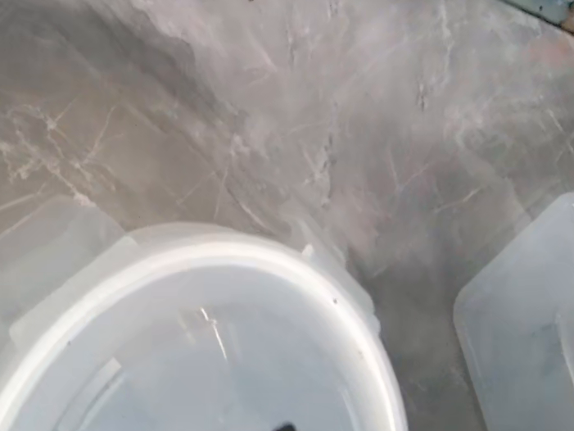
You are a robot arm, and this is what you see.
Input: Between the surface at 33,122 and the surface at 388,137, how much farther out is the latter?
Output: Approximately 15.3 centimeters.
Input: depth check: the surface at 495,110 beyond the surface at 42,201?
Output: yes
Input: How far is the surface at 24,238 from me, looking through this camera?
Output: It's roughly 20.1 centimeters from the lens.
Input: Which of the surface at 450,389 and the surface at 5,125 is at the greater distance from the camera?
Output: I'd go with the surface at 450,389.
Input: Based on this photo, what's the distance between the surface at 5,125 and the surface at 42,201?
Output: About 3.3 centimeters apart.
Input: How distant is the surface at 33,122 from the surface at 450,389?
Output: I'd say 29.9 centimeters.
